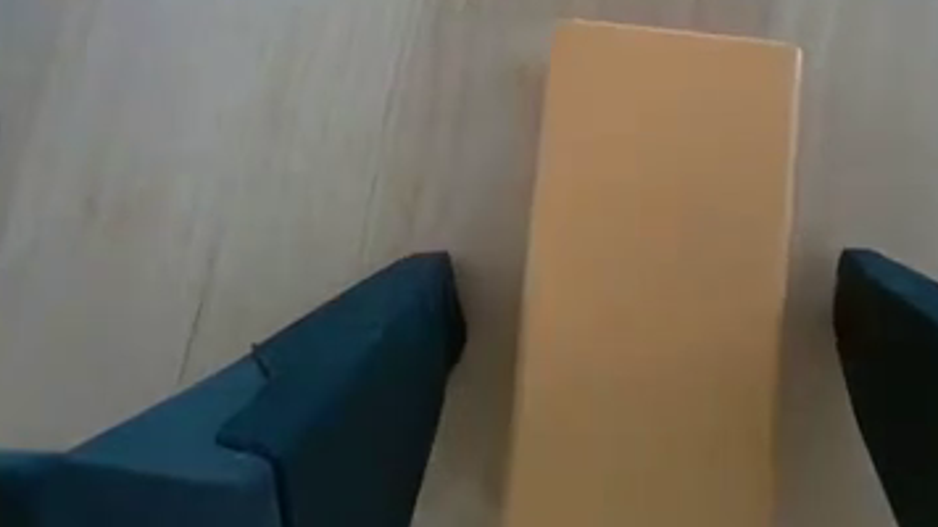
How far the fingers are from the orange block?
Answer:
1.7 cm
